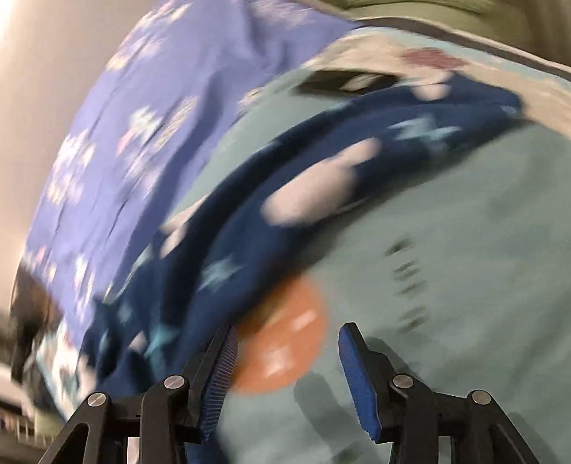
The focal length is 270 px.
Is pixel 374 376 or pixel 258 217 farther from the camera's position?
pixel 258 217

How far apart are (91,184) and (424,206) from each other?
3.287ft

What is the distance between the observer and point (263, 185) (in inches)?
8.32

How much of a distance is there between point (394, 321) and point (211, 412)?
0.299 feet

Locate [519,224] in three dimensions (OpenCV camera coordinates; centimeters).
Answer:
(12.7, -0.8, 10.9)

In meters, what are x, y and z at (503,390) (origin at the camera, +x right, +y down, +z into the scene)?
(0.092, 0.063, 0.072)

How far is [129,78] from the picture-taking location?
726mm

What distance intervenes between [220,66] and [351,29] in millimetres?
335

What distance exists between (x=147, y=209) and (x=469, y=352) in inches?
25.63

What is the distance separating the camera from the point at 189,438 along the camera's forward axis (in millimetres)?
58

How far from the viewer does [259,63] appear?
57.1 centimetres

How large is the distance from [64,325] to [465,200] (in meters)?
1.40

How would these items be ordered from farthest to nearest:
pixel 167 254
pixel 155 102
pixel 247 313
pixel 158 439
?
1. pixel 155 102
2. pixel 167 254
3. pixel 247 313
4. pixel 158 439

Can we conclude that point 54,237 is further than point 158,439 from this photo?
Yes

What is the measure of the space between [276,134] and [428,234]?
0.773 feet

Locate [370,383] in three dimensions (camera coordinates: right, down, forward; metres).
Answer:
(0.027, 0.046, 0.072)

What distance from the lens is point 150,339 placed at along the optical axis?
19.8cm

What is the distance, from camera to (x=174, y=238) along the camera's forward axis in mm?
215

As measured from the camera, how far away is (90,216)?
78.0 centimetres

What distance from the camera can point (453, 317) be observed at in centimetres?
10.4

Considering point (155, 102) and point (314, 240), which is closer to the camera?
point (314, 240)

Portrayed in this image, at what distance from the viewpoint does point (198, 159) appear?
1.884 ft

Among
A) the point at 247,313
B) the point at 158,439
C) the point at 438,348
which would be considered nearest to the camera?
the point at 158,439
